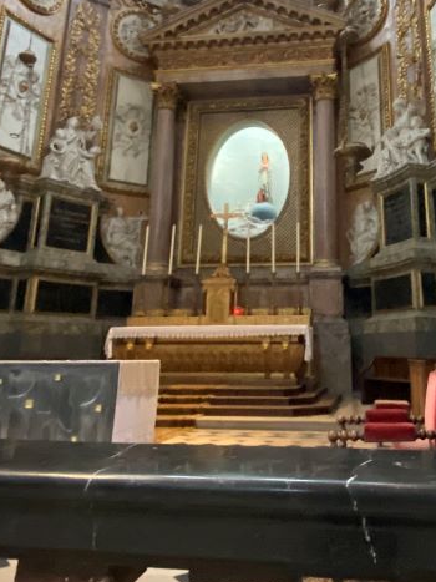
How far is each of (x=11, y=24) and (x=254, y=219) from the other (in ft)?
18.1

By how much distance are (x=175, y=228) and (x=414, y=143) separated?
4798 mm

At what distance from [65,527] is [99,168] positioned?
36.1ft

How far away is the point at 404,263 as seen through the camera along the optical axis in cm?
890

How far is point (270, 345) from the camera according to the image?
7849 mm

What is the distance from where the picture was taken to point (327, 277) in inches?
394

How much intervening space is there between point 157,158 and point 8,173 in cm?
273

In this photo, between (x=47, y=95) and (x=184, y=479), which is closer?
(x=184, y=479)

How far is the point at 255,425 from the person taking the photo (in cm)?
682

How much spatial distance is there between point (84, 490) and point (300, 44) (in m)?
11.3

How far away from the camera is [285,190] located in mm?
11035

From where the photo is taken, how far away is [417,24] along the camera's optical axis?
947 centimetres

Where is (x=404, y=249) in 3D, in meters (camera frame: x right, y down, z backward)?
(3.01, -0.68, -8.93)

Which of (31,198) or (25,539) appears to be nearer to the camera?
(25,539)

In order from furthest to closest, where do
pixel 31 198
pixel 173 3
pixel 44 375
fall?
pixel 173 3 > pixel 31 198 > pixel 44 375

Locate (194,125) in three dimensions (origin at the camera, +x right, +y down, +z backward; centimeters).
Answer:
(-45, -348, -1172)

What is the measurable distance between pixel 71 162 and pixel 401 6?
6852 mm

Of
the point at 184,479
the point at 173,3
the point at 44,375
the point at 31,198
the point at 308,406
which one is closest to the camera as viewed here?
the point at 184,479

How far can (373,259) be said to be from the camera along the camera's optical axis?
9789 millimetres

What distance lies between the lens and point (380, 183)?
961 centimetres

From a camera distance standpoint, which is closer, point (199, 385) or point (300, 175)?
point (199, 385)

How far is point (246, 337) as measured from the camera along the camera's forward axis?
7937 millimetres

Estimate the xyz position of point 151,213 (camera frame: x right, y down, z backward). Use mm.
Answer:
(-1242, -1557, -11285)
